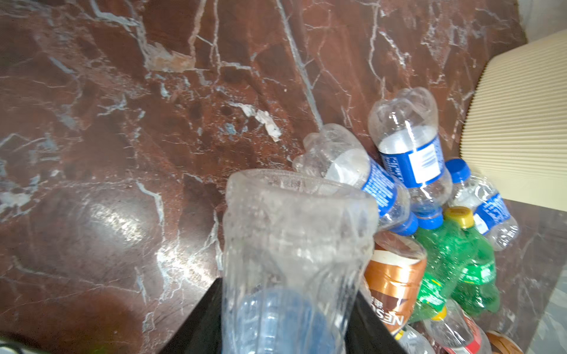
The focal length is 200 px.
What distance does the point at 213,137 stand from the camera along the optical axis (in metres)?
0.174

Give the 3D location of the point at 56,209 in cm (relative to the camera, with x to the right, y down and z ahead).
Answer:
(-15.9, 2.2, 13.9)

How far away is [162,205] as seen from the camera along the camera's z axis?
0.538ft

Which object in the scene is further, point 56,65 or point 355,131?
point 355,131

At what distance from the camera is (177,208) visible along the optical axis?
16.9 centimetres

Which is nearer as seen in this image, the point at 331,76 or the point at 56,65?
the point at 56,65

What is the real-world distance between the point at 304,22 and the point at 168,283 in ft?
0.851

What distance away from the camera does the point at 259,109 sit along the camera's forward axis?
0.614ft

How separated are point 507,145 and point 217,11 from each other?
382 mm

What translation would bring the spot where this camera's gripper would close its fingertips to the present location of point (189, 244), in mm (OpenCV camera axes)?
(-81, 5, 81)

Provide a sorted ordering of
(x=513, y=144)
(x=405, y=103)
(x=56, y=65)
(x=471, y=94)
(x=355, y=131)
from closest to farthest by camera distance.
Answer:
(x=56, y=65), (x=405, y=103), (x=355, y=131), (x=513, y=144), (x=471, y=94)

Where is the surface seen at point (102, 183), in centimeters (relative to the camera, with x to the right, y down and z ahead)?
(-13.4, 0.5, 14.7)

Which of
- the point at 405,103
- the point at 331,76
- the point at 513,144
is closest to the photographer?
the point at 405,103

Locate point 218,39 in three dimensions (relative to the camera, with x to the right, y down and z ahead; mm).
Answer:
(-54, -109, 168)

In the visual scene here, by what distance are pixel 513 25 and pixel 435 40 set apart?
212mm

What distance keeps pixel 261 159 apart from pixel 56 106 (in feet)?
0.484

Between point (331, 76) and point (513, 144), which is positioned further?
point (513, 144)

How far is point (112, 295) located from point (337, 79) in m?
0.277

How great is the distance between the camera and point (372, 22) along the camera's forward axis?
0.227 m

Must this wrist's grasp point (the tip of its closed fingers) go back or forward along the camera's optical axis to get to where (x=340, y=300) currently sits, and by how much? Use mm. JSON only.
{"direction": "back", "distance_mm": 17}

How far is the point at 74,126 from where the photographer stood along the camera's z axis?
0.138 m

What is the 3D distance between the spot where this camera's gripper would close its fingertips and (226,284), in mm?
27

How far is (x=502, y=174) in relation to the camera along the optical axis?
11.35 inches

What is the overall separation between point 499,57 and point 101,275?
0.562 meters

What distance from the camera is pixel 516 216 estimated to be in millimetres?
425

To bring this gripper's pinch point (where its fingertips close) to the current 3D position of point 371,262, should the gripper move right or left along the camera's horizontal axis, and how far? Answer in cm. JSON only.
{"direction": "right", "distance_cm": 10.0}

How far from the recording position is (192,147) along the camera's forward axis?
168 millimetres
